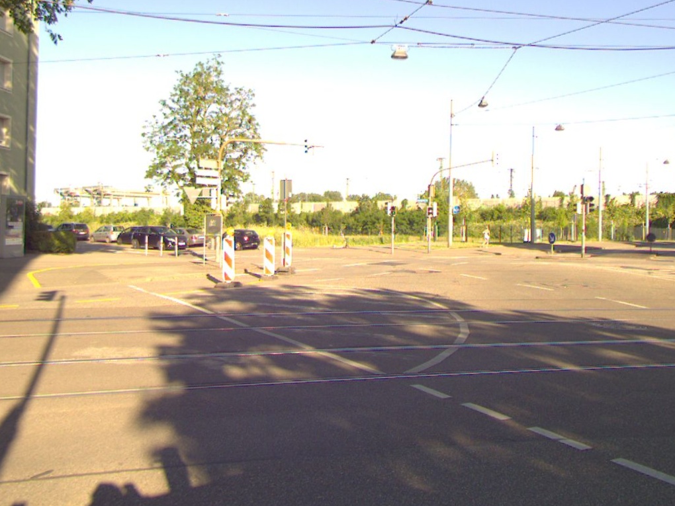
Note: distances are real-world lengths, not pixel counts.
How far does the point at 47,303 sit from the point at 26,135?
27.8m

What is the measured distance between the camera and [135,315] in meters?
10.2

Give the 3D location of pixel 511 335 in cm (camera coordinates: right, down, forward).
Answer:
(235, 106, 913)

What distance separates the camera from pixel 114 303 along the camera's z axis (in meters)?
11.3

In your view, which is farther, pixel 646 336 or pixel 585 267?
pixel 585 267

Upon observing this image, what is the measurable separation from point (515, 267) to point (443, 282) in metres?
5.63

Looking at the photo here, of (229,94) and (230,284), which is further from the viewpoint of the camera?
(229,94)

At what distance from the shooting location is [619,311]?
1205 centimetres

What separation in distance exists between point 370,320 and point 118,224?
5023cm

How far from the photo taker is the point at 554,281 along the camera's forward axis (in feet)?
55.7

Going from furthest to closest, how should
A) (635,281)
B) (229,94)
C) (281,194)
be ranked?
1. (229,94)
2. (281,194)
3. (635,281)

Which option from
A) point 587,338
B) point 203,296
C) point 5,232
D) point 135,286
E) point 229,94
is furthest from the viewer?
point 229,94

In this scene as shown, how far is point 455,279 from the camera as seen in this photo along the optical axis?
56.9ft

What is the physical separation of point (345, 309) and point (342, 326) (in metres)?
1.85

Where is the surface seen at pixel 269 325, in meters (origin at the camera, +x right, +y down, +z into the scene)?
(-1.01, 1.01, 9.49)

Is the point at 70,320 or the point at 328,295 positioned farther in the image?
the point at 328,295

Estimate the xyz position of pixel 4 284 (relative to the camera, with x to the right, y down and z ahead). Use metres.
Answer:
(-7.88, 0.71, 14.94)

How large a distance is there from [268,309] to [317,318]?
130 centimetres

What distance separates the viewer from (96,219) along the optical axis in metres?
67.6

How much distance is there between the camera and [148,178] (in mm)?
57461

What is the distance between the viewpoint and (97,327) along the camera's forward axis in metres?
8.89

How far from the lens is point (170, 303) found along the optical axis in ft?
37.7

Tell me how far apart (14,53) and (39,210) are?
8.84m
